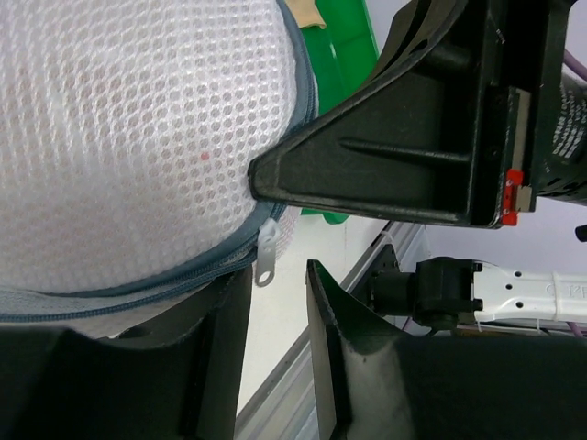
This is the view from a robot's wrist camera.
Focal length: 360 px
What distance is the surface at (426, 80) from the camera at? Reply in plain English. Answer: I'd estimate 13.7 centimeters.
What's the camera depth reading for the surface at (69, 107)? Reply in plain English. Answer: Roughly 9.6 centimeters from the viewpoint.
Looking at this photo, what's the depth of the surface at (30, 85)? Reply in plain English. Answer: About 9.3 centimeters from the camera.
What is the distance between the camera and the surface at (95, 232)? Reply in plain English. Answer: Somewhere near 10.6 centimeters.
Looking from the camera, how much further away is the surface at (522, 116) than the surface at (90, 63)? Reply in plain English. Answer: 2.8 centimeters more distance.
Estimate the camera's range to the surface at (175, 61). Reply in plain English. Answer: About 10.7 centimeters.
